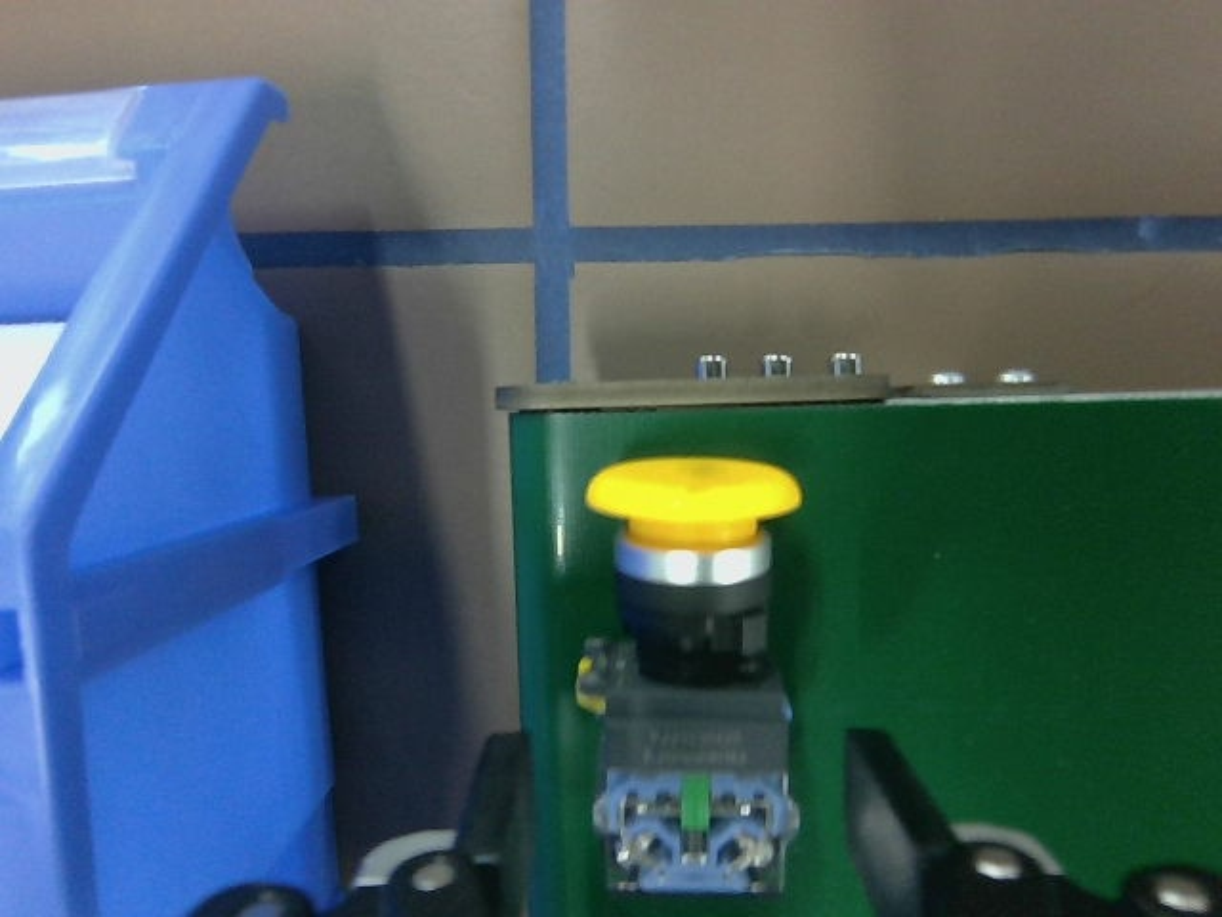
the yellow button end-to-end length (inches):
1.7
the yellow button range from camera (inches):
6.5
